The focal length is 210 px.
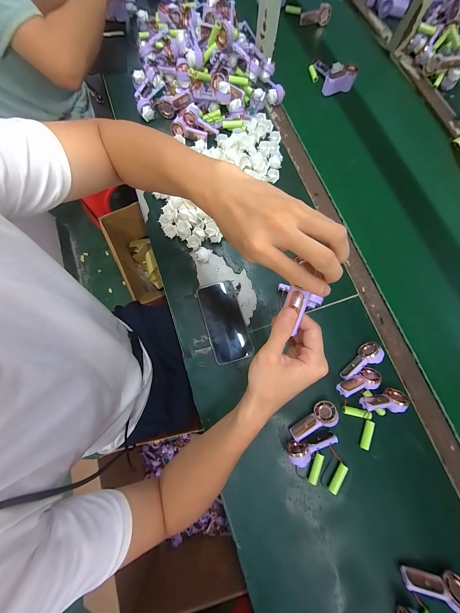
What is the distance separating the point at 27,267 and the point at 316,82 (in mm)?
850

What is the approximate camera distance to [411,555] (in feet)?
1.174

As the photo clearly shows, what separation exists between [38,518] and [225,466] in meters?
0.181

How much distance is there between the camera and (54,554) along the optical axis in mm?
190

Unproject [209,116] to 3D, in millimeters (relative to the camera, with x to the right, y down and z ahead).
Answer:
(-54, -493, 548)

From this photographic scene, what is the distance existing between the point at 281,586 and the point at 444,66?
4.022 ft

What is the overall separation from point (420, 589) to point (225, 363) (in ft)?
1.472

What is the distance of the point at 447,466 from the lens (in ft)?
1.283

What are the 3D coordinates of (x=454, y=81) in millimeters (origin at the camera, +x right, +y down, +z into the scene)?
(604, -607, 569)

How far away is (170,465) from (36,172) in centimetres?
41.0

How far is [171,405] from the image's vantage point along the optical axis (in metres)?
0.509

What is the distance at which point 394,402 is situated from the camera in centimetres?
38.0

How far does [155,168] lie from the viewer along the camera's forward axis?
0.258m

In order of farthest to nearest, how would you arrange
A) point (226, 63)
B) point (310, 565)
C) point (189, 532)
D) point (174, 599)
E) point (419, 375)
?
1. point (189, 532)
2. point (174, 599)
3. point (226, 63)
4. point (419, 375)
5. point (310, 565)

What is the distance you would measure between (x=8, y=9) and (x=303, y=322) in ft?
2.615

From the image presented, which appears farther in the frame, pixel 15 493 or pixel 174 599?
pixel 174 599

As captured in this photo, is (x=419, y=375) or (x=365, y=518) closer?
(x=365, y=518)

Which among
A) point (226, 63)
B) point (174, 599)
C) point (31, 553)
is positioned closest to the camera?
point (31, 553)

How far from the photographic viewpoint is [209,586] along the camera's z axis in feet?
2.206

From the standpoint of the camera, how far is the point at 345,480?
38.1cm

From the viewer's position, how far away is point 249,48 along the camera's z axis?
502 millimetres

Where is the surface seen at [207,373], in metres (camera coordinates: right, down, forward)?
(-0.045, 0.133, 0.431)

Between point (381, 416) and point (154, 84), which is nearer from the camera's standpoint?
point (381, 416)
